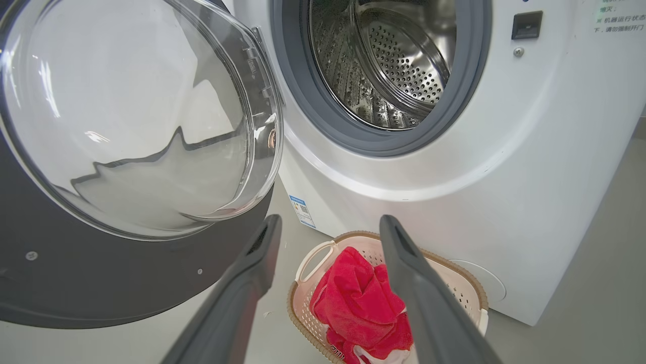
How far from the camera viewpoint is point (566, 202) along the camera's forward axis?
27.4cm

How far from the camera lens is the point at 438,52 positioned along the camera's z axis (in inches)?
25.53

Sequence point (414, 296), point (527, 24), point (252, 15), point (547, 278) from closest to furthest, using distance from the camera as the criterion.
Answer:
point (414, 296) < point (527, 24) < point (547, 278) < point (252, 15)

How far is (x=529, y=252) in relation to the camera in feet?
1.11

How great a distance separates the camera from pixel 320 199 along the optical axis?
632 mm

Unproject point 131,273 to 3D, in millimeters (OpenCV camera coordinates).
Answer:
(-211, 102, 266)

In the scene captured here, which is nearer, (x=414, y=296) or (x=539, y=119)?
(x=414, y=296)

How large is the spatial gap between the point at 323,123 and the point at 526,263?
408 millimetres

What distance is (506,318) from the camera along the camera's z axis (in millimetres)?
446

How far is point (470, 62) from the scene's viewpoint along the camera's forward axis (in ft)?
0.90

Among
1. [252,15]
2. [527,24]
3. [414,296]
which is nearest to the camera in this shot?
[414,296]

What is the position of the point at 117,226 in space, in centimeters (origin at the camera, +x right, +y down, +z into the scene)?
(-21.6, 4.7, 25.2)

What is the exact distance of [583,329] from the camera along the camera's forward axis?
1.301ft

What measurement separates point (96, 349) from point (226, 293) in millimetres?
929

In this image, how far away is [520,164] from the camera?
0.930 ft

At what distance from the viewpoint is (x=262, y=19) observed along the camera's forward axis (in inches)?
17.30

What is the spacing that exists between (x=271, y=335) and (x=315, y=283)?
185 mm

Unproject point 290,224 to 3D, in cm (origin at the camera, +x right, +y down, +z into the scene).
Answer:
(-10.8, 14.8, 85.3)

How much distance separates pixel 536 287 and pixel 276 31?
598 mm

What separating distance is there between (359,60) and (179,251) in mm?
645

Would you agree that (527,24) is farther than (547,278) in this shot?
No

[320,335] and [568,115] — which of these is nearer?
[568,115]

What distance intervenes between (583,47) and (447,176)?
209 millimetres
